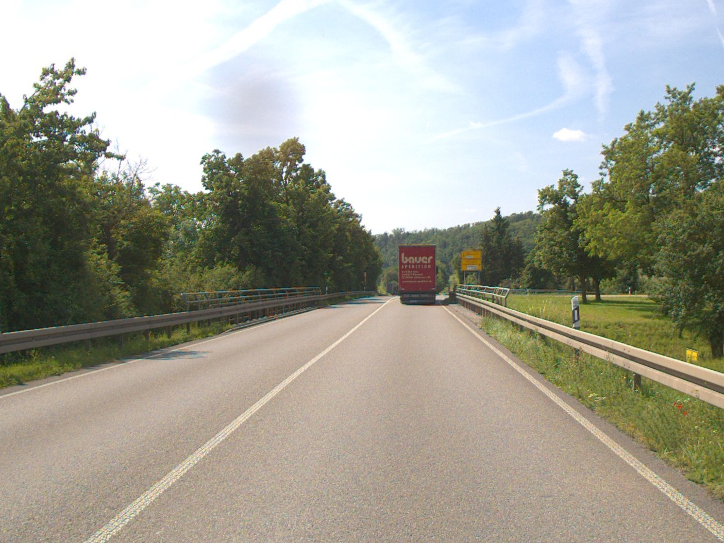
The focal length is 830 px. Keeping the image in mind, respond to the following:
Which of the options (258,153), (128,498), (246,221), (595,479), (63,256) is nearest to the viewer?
(128,498)

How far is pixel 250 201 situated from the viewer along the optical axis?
5959cm

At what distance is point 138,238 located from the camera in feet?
99.2

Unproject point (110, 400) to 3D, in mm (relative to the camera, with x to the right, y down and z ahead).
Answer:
(-3404, 1661, 11457)

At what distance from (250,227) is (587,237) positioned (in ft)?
91.6

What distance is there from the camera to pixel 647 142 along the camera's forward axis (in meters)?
62.3

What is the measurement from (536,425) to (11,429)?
5.63 m

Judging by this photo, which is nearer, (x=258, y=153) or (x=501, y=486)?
(x=501, y=486)

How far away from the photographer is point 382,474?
262 inches

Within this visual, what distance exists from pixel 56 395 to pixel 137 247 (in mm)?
19318

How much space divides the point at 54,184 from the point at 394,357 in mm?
9339

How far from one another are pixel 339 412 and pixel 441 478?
11.7 feet

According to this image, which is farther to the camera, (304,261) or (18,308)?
(304,261)

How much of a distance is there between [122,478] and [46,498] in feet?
2.37

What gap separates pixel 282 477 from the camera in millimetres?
6654

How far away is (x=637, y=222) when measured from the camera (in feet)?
195

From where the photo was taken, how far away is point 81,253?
2225 cm

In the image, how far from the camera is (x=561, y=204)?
258 ft

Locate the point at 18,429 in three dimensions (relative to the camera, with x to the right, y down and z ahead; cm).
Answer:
(-367, 161, 909)

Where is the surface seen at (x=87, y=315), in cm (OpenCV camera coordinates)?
(-704, 108, 2175)

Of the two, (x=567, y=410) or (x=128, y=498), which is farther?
(x=567, y=410)

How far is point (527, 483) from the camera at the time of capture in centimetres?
633

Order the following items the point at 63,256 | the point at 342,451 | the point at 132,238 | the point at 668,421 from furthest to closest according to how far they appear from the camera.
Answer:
1. the point at 132,238
2. the point at 63,256
3. the point at 668,421
4. the point at 342,451
